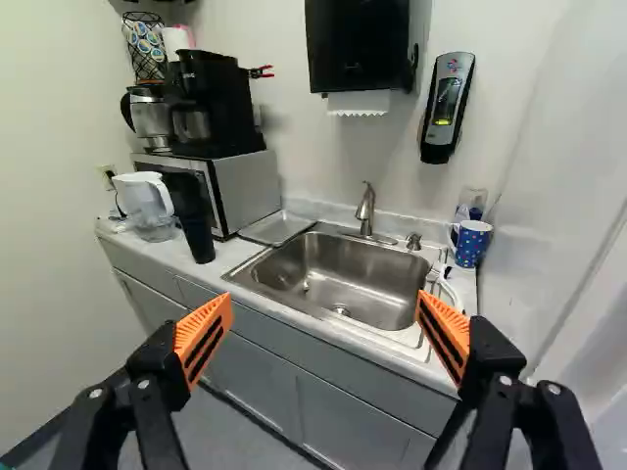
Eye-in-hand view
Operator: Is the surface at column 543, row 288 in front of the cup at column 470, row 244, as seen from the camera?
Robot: yes
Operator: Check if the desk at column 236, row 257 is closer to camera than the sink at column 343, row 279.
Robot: yes
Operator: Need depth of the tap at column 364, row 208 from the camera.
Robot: approx. 34.6 inches
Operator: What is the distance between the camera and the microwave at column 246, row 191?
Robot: approx. 38.1 inches
